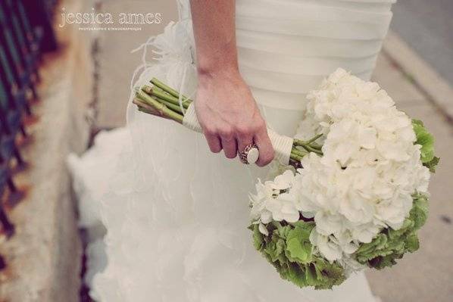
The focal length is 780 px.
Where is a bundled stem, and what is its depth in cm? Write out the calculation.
Position in the image: (173, 111)
Edge pixels: (136, 93), (321, 154)
Apparent size = √((321 - 136)² + (154 - 93)²) = 195 px
Actual size ≈ 24.2 cm
Distance = focal length · actual size / apparent size = 780 · 24.2 / 195 = 96.8 cm
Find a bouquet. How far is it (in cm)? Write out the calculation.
Position in the image: (335, 182)
Edge pixels: (133, 101), (424, 219)
Apparent size = √((424 - 133)² + (219 - 101)²) = 314 px
Actual size ≈ 35.4 cm
Distance = focal length · actual size / apparent size = 780 · 35.4 / 314 = 87.9 cm
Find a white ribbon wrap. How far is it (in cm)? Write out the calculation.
Position in the image: (274, 137)
Edge pixels: (184, 116), (290, 150)
Apparent size = √((290 - 184)² + (150 - 116)²) = 111 px
Actual size ≈ 13.3 cm
Distance = focal length · actual size / apparent size = 780 · 13.3 / 111 = 93.5 cm
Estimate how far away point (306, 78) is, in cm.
99.3
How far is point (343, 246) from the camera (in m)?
0.872
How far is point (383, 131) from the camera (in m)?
0.869
